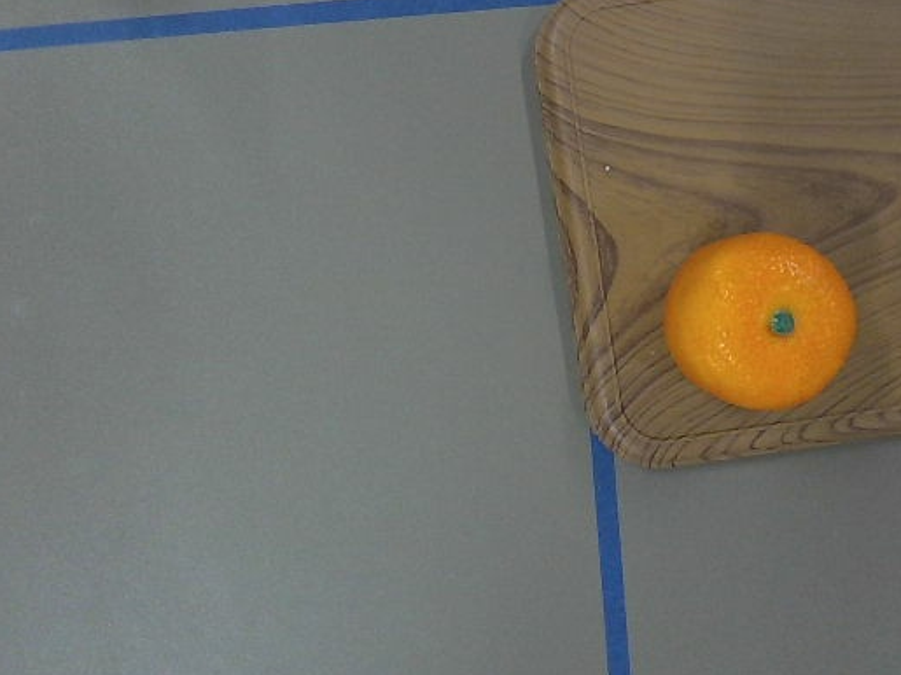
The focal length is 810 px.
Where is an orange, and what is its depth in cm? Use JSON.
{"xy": [763, 322], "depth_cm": 30.8}
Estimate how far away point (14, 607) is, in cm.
37.5
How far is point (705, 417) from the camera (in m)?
0.358
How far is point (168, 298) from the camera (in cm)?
37.4
